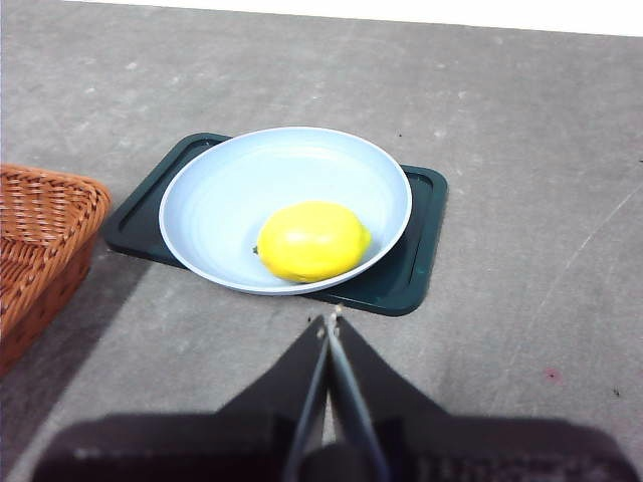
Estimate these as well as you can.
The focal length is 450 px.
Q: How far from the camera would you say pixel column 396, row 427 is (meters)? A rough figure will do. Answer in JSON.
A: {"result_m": 0.06}
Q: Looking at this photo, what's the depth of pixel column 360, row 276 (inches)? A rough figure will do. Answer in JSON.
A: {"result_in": 13}
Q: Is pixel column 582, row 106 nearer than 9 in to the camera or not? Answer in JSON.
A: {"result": false}
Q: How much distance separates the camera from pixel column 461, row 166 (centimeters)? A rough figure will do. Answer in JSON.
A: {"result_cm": 42}
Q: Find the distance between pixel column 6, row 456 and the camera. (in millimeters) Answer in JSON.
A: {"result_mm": 260}
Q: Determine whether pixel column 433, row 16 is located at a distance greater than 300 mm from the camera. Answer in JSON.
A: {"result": true}
